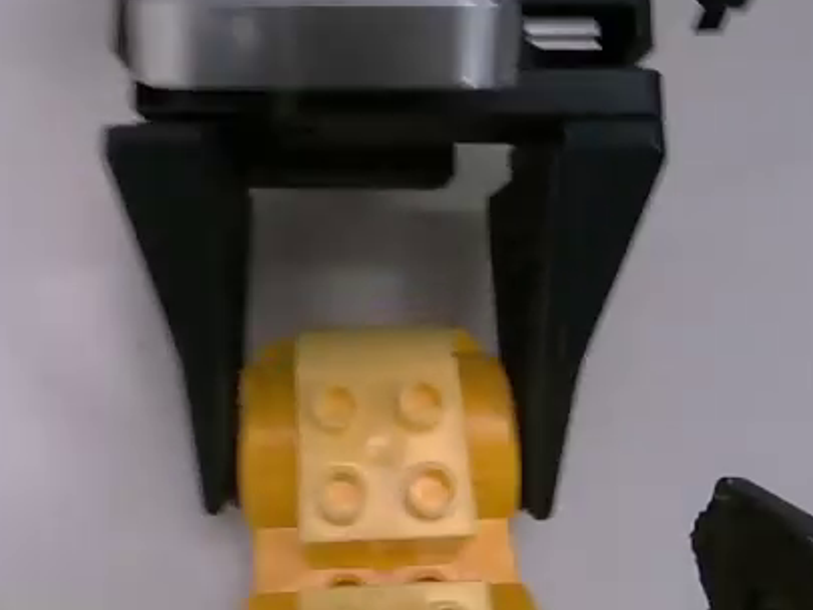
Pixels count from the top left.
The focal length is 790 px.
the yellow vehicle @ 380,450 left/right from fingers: right: 0.012 meters
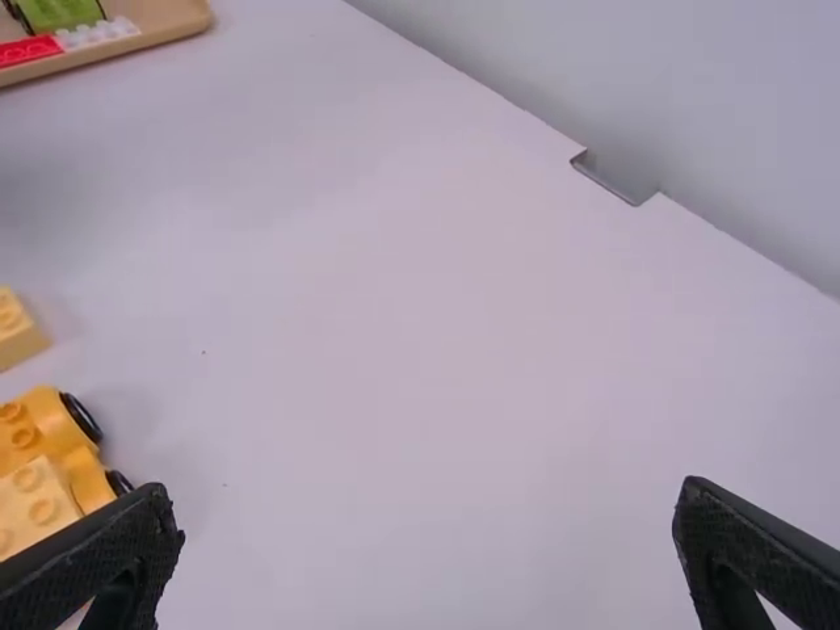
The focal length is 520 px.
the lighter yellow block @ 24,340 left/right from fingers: left: 0.201 meters
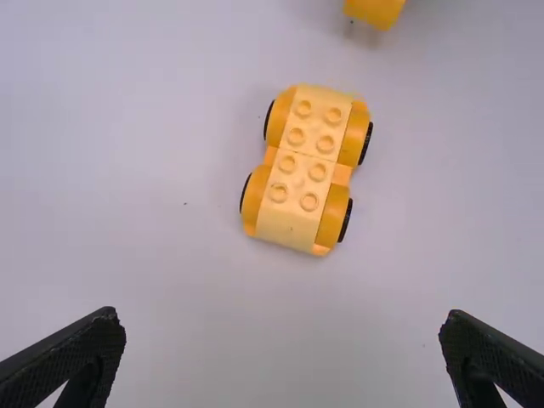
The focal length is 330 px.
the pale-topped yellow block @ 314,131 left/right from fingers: right: 0.018 meters
